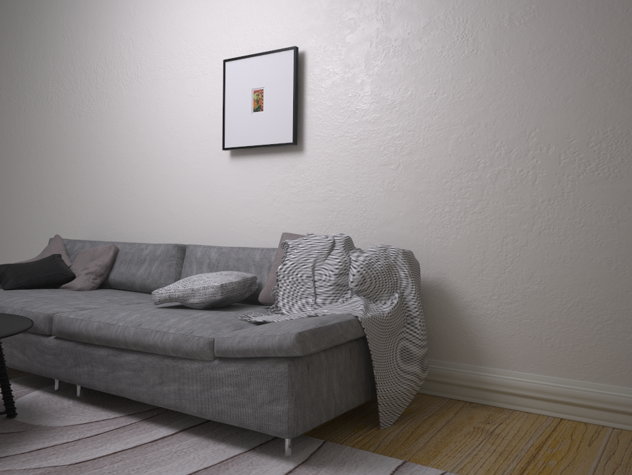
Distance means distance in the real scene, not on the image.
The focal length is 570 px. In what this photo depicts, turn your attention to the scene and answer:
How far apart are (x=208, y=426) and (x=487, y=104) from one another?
1.97 m

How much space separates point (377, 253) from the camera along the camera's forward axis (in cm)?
273

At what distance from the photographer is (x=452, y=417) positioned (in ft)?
8.49

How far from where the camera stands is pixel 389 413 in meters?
2.47

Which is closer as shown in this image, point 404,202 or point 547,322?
point 547,322

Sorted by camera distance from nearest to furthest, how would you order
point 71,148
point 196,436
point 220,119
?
1. point 196,436
2. point 220,119
3. point 71,148

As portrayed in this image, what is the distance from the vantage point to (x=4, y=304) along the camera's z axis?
317 cm

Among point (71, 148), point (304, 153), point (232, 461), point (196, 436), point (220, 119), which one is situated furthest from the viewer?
point (71, 148)

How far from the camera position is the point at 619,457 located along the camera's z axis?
2.13m

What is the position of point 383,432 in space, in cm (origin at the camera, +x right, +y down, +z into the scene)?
(29, 82, 241)

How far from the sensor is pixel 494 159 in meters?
2.75

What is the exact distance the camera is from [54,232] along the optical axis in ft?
16.0

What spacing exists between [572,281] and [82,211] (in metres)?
3.70

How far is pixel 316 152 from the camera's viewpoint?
11.0 feet

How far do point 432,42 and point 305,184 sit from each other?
1.07 m

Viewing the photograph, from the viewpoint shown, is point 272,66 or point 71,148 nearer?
point 272,66

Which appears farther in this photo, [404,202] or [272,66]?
[272,66]

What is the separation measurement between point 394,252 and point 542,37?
122 cm

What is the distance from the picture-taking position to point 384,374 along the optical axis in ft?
8.06

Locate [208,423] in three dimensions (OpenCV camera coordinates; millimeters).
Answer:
(-461, 802, 2496)

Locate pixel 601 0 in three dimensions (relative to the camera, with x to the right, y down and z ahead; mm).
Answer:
(1266, -1047, 2471)

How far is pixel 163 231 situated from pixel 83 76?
154 cm

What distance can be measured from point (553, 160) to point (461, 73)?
64 cm
